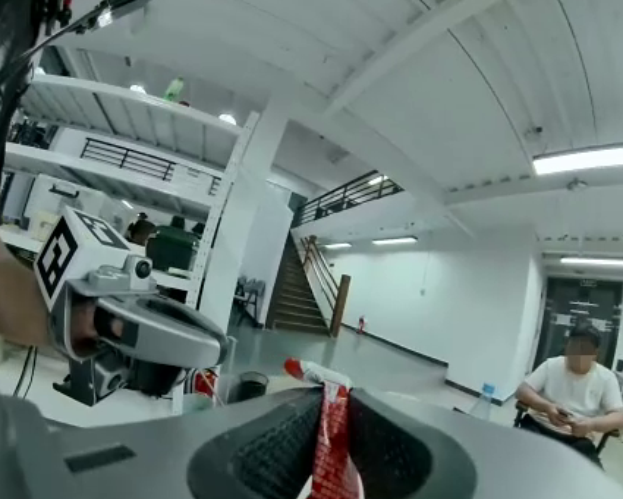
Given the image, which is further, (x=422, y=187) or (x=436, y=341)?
(x=436, y=341)

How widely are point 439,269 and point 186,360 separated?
4503 millimetres

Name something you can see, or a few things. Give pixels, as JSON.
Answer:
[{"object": "red tea bag", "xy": [333, 446]}]

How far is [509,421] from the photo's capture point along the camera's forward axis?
1571mm

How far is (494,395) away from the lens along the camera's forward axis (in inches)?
85.67

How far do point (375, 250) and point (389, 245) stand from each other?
44.3cm

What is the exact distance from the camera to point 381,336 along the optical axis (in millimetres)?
4529

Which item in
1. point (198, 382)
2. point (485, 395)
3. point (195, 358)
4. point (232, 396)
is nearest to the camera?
point (195, 358)

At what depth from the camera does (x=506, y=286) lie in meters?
2.640

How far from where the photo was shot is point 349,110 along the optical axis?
2085 millimetres

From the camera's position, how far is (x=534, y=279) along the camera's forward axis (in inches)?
102.18

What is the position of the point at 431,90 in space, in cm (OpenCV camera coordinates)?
(93.9, -136.6, 150.4)

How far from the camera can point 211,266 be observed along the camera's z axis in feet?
4.828

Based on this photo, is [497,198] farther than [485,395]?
Yes

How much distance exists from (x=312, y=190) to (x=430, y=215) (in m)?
5.488

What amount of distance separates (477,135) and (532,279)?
268.1 centimetres

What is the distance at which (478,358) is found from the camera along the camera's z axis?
2.625 m

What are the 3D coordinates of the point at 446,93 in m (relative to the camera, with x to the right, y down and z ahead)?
(1.055, -1.343, 1.465)
